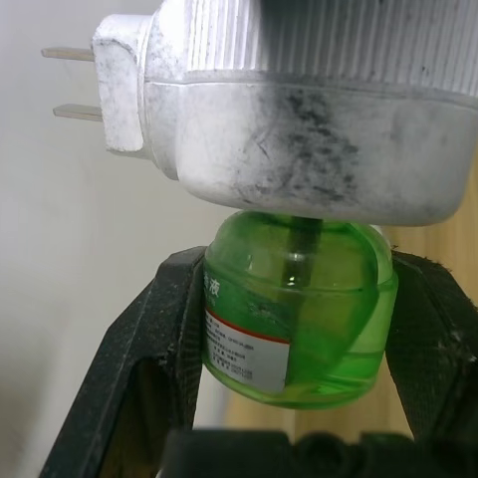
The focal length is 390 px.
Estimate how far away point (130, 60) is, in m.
0.063
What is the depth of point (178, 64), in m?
0.059
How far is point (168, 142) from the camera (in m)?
0.064
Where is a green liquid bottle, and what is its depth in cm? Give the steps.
Position in the image: (293, 320)
Edges: (205, 302), (389, 323)
Apparent span = √((389 - 205)² + (323 - 302)²) = 185 px
True span ≈ 3.6 cm
Distance = focal length · true span / apparent span = 390 · 3.6 / 185 = 7.6 cm
